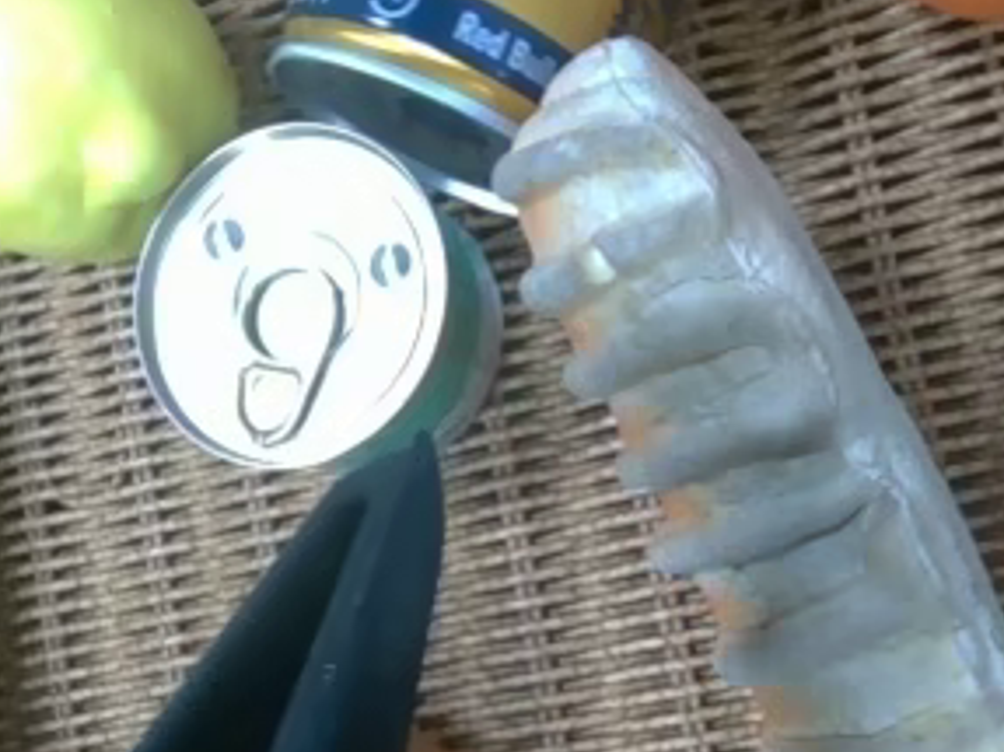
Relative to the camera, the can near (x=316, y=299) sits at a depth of 21cm.
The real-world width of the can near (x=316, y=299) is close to 7cm.
